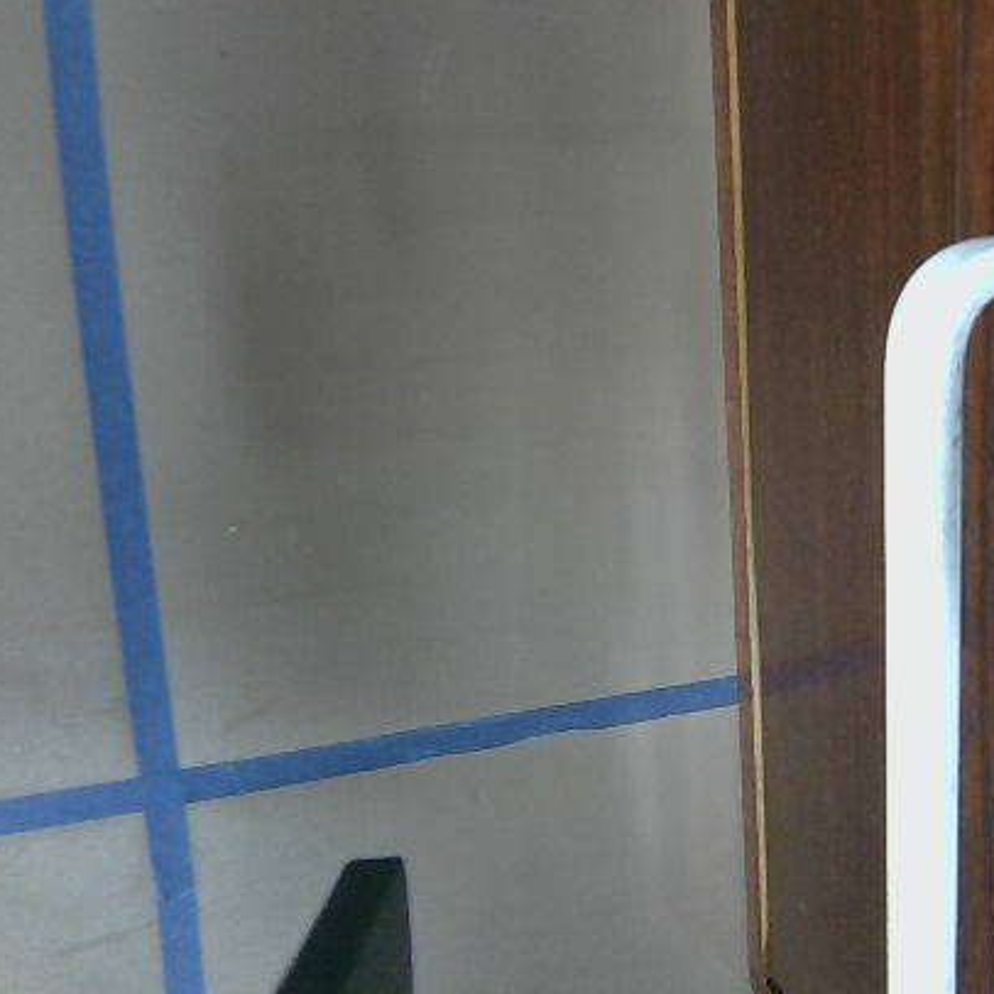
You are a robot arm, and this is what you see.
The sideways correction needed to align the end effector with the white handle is 4cm to the right.
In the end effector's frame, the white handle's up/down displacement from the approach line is 9cm up.
